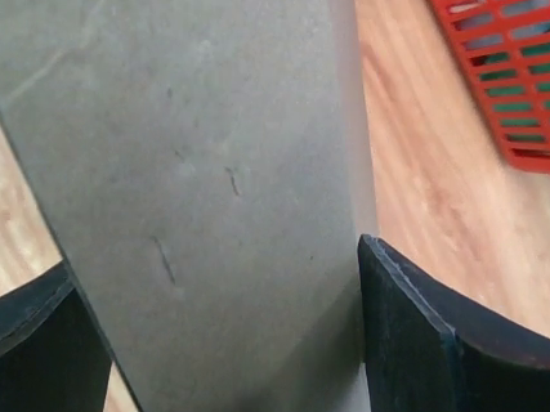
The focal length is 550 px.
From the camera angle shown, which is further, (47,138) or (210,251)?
(210,251)

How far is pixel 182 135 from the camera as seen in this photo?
0.08m

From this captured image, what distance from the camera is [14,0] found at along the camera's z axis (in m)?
0.06

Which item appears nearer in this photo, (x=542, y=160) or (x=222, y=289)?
(x=222, y=289)

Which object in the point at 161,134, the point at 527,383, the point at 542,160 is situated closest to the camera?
the point at 527,383

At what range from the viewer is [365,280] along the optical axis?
0.428 ft

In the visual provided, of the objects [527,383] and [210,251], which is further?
[210,251]

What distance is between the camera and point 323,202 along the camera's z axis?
0.11 metres

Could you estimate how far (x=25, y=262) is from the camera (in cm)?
32.6

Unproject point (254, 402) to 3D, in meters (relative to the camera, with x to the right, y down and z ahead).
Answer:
(-0.004, 0.038, 0.108)

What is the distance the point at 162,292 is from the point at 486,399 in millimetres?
48

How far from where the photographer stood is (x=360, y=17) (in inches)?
17.00

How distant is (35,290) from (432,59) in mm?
427

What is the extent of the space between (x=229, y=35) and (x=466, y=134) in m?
0.43

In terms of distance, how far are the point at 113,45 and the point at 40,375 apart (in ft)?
0.17

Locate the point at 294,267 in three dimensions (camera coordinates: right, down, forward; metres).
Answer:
(0.004, 0.012, 0.109)

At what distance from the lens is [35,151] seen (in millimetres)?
68

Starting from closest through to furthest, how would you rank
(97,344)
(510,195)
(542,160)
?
(97,344) < (542,160) < (510,195)

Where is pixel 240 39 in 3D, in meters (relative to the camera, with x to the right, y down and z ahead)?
(-0.006, -0.027, 0.089)

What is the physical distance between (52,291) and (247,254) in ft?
0.12

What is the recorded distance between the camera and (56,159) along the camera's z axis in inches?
2.78

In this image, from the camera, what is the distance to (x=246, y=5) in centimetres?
8.9

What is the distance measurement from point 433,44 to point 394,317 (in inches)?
15.95
